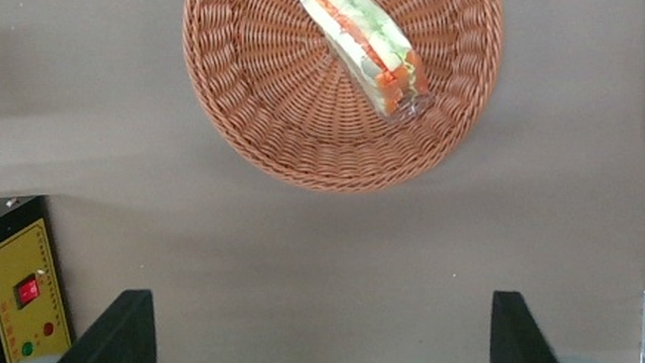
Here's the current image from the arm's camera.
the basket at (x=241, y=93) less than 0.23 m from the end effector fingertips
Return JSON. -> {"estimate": false}
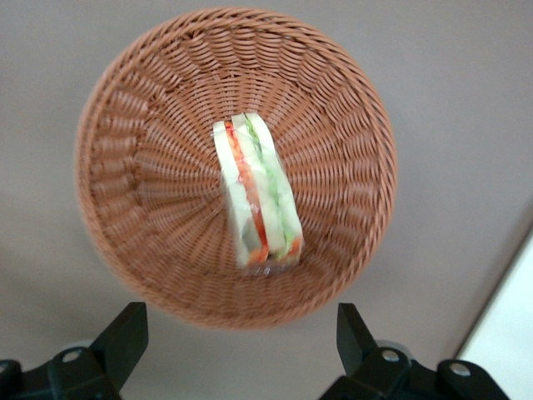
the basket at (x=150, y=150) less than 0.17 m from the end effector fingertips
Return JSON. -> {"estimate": false}
